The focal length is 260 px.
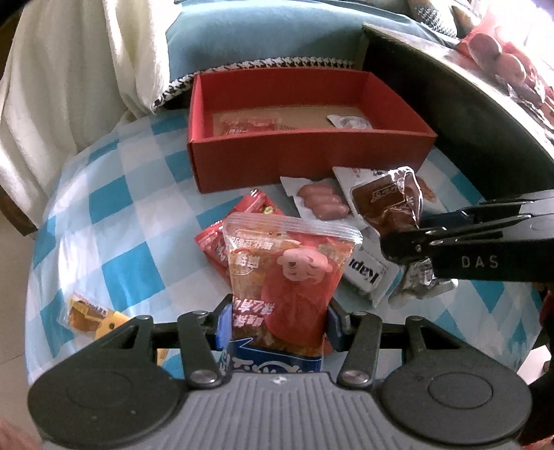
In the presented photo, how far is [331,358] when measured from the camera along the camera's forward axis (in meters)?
0.19

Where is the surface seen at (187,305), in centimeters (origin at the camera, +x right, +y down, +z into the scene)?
(-7.5, 5.5, 20.0)

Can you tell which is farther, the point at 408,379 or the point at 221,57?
the point at 221,57

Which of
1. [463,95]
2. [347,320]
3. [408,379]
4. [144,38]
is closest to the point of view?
[408,379]

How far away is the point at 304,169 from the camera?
26.5 cm

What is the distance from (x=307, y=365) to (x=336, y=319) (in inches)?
1.33

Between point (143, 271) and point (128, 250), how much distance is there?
0.03 metres

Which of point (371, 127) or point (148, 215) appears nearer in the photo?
point (148, 215)

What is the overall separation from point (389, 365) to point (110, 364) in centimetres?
21.0

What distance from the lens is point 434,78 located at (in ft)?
0.93

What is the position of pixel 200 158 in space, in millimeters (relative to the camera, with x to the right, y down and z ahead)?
(-72, -75, 222)

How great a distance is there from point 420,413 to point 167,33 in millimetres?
466

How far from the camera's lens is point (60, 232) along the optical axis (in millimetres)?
217

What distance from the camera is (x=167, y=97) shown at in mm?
292

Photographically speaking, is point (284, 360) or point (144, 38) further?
point (144, 38)

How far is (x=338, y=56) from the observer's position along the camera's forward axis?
0.37 metres

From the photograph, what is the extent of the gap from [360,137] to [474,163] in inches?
8.81

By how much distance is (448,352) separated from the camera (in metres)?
0.06

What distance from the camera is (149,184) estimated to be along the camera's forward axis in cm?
26.4

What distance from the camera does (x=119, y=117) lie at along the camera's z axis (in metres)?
0.31

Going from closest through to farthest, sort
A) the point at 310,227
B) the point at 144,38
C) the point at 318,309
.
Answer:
the point at 318,309, the point at 310,227, the point at 144,38

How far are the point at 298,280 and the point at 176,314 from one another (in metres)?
0.12

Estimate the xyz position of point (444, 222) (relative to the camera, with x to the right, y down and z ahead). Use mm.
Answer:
(128, -13, 170)
